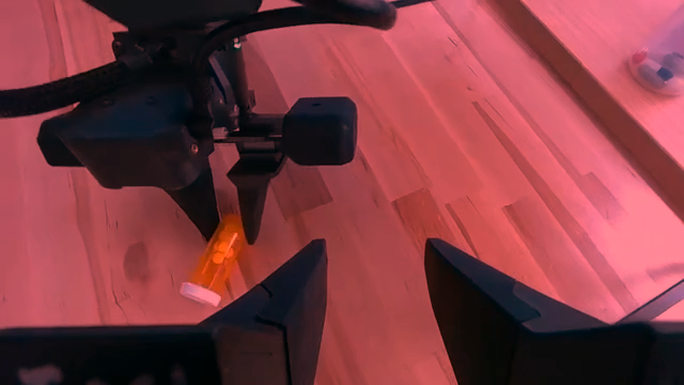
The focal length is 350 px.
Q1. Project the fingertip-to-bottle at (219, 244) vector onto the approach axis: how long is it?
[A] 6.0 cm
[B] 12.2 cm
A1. B

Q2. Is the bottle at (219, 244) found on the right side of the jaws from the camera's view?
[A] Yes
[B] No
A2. B

